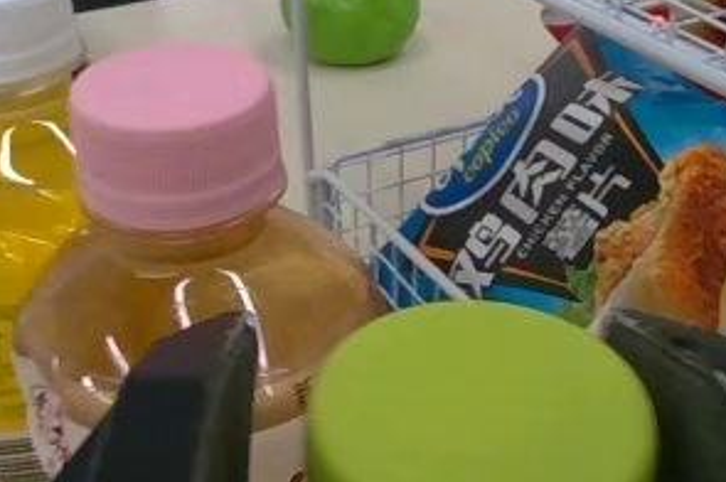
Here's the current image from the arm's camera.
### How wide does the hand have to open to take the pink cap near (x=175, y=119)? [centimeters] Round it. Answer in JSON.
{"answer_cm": 3}

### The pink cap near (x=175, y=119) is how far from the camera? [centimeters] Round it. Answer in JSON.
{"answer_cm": 13}

